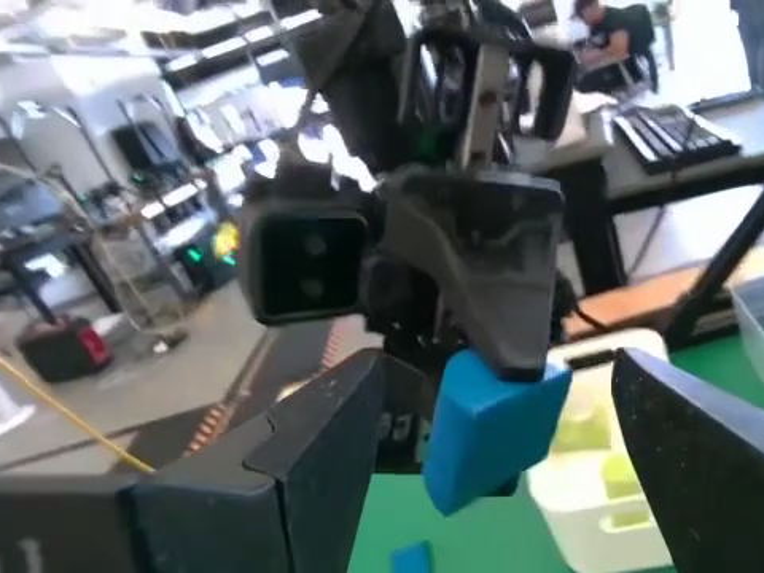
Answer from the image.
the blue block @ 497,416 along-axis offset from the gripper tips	5 mm
